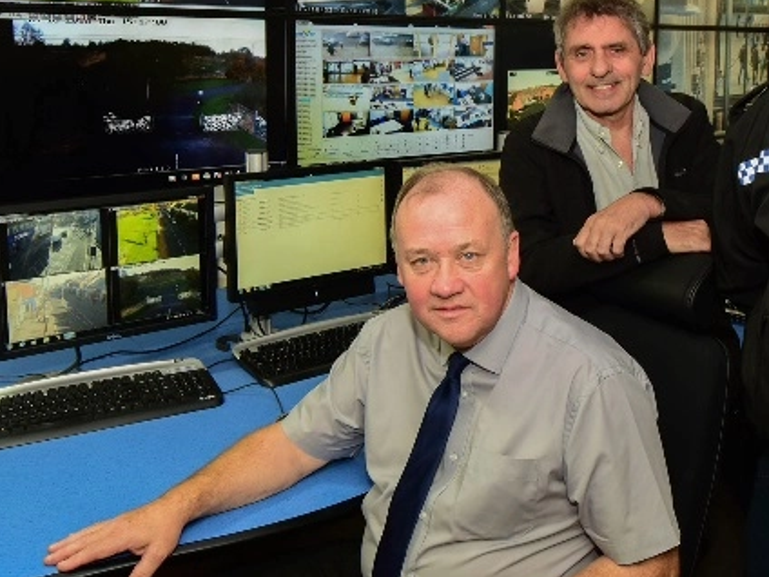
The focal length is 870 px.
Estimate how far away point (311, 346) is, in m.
2.21
